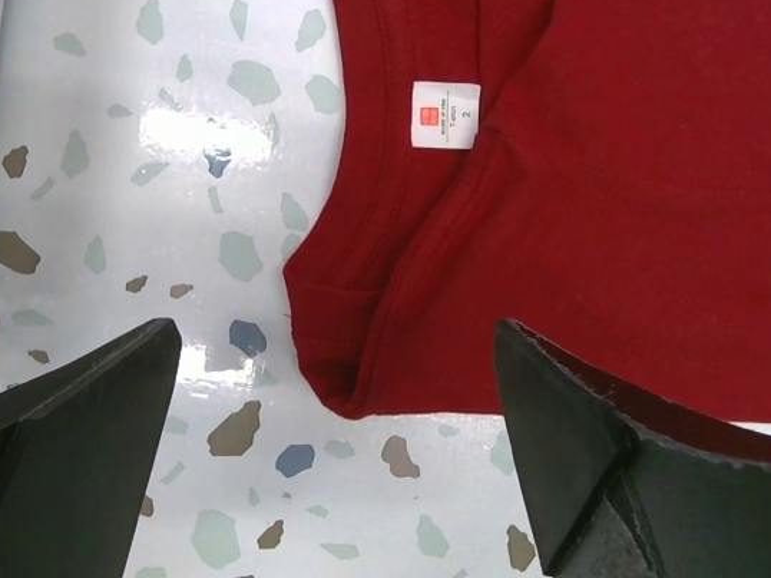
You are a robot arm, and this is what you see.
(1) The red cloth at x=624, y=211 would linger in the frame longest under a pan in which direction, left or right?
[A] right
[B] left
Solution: [A] right
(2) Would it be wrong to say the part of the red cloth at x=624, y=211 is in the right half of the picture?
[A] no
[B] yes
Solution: [A] no
